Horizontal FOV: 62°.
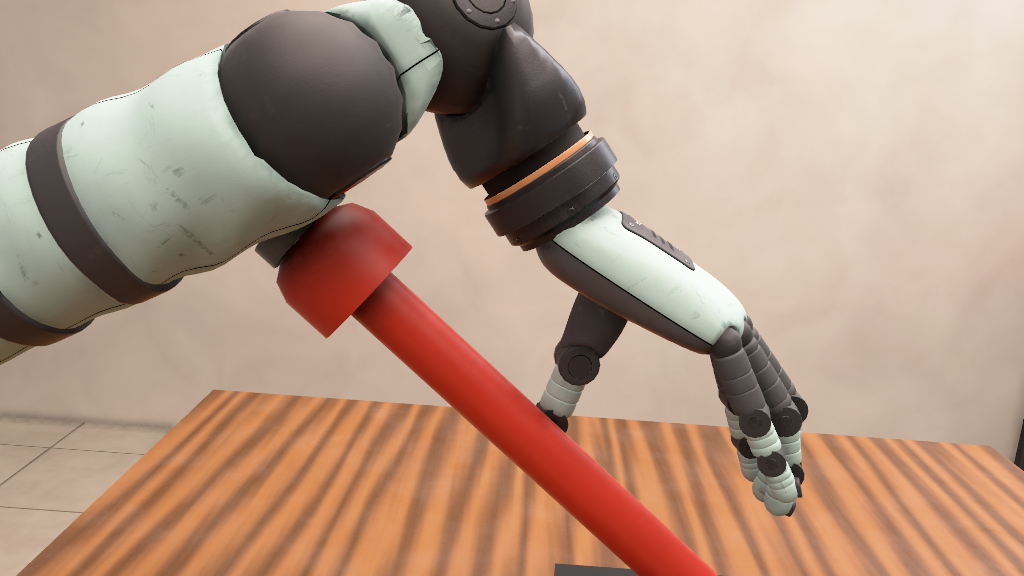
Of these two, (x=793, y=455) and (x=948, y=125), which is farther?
(x=948, y=125)

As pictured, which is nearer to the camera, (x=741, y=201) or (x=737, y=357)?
(x=737, y=357)

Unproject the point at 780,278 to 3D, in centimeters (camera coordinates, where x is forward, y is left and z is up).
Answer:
(284.5, -90.3, 3.2)

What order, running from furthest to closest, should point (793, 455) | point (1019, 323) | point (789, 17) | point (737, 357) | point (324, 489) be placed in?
point (1019, 323)
point (789, 17)
point (324, 489)
point (793, 455)
point (737, 357)

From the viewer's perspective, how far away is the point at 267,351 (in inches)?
115.28

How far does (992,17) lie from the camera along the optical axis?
8.697 ft

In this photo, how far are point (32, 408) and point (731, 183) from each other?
254.1cm

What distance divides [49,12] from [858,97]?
2.593 meters

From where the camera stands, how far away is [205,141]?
308mm

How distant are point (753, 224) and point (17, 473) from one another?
8.045 ft

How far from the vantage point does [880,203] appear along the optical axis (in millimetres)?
2784

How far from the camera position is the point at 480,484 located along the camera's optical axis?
877 mm

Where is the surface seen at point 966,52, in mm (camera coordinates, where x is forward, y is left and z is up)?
(2675, -1437, 744)

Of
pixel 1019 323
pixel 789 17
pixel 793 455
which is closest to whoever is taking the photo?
pixel 793 455

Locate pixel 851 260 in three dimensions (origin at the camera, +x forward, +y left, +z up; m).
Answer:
(2.828, -1.134, 0.092)

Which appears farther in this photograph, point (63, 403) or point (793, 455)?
point (63, 403)

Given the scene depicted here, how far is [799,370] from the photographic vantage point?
114.77 inches

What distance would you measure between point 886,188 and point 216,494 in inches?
99.55

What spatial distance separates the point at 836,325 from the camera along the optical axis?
9.442 feet

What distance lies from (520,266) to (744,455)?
2416 mm

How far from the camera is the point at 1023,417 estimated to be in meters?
2.941

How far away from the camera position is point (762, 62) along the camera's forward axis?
2691 millimetres

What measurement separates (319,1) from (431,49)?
252.7 centimetres
